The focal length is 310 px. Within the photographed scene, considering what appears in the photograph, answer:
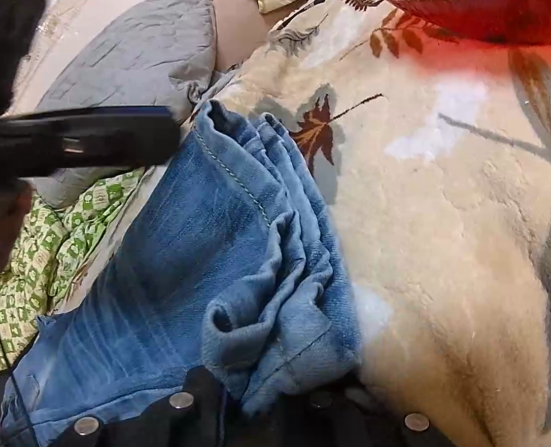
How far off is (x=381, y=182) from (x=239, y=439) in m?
0.125

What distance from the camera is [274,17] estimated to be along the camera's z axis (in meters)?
0.592

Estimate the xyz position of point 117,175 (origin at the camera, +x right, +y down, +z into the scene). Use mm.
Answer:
(-329, -108, 596)

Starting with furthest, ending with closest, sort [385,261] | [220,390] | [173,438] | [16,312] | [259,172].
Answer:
[16,312]
[259,172]
[385,261]
[220,390]
[173,438]

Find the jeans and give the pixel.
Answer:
(192, 245)

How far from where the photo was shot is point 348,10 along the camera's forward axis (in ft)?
1.078

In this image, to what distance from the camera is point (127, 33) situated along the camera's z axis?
52.3 cm

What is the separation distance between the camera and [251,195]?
0.464 ft

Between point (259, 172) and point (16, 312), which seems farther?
point (16, 312)

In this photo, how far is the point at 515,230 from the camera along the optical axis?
80 mm

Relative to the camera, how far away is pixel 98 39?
1.796ft

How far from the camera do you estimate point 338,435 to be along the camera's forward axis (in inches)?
2.44

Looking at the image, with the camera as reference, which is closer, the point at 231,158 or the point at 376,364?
the point at 376,364

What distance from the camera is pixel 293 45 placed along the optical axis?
37.9 centimetres

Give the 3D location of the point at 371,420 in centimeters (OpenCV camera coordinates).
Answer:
(2.7, 5.2, 6.9)

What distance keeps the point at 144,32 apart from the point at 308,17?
34.1 centimetres

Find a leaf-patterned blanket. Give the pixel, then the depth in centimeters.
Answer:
[471, 230], 9.2 centimeters

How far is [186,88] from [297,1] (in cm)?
33.6

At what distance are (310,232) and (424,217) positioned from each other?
0.045 m
